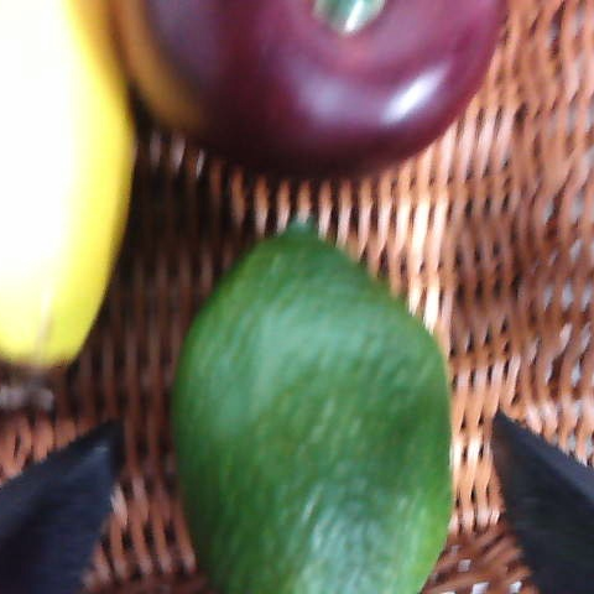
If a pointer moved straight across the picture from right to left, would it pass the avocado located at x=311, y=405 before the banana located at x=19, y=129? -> yes
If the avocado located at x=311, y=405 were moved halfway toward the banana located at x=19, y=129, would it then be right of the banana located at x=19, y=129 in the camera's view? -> yes
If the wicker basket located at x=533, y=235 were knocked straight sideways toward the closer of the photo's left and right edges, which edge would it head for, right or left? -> right
